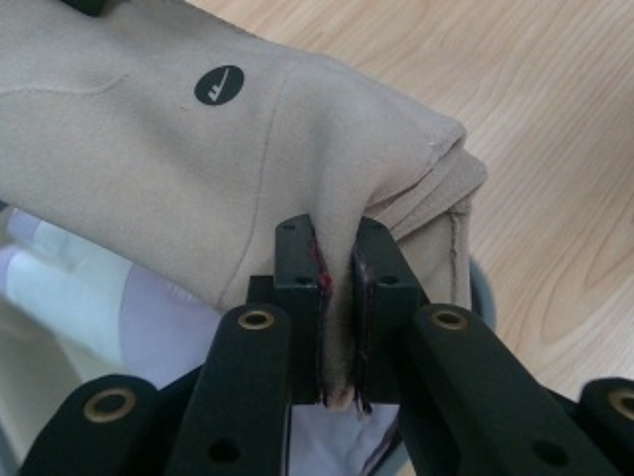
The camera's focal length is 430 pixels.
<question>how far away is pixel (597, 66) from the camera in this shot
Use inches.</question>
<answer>12.0</answer>
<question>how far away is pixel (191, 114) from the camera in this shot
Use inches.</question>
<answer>5.4</answer>
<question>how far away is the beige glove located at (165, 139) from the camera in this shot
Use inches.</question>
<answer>5.2</answer>
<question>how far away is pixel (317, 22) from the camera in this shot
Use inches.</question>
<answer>15.6</answer>
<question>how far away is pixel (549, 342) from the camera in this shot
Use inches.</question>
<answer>9.0</answer>
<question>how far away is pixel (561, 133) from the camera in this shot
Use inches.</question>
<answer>11.2</answer>
